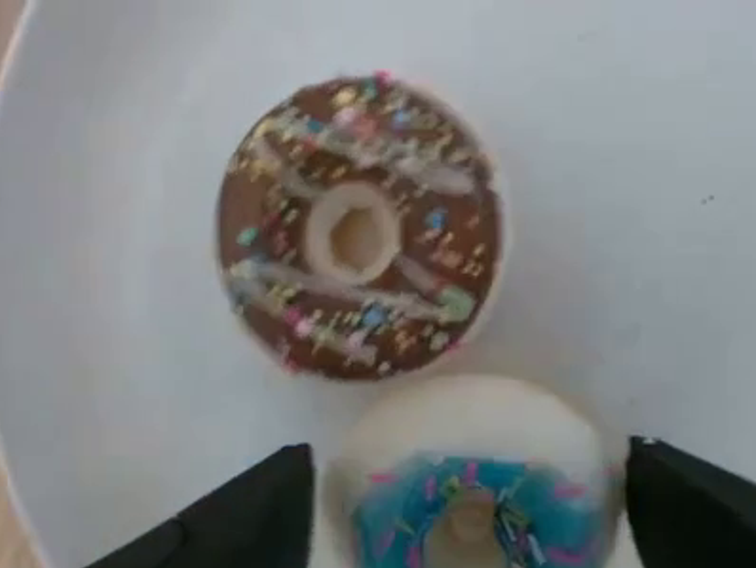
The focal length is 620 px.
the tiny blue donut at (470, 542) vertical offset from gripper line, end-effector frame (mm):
5 down
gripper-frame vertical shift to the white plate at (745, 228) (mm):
39 up
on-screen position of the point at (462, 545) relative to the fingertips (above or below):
below
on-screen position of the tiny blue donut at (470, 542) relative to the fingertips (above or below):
below
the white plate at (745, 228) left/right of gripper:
right
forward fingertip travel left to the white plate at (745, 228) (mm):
10
